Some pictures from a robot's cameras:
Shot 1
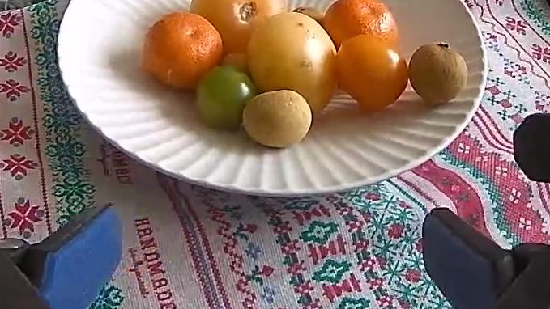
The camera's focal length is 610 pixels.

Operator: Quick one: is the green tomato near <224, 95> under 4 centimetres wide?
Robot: Yes
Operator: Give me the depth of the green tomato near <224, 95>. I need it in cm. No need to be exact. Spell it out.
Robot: Twenty-seven centimetres
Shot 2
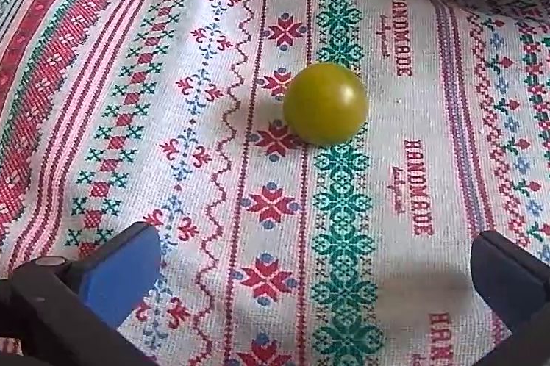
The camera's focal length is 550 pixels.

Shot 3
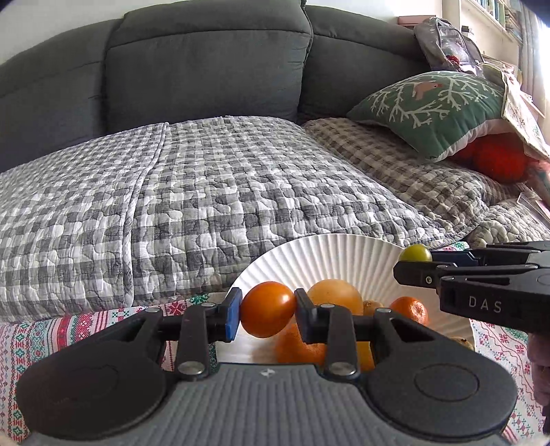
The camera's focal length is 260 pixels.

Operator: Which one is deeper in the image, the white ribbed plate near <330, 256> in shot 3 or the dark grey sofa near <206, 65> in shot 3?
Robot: The dark grey sofa
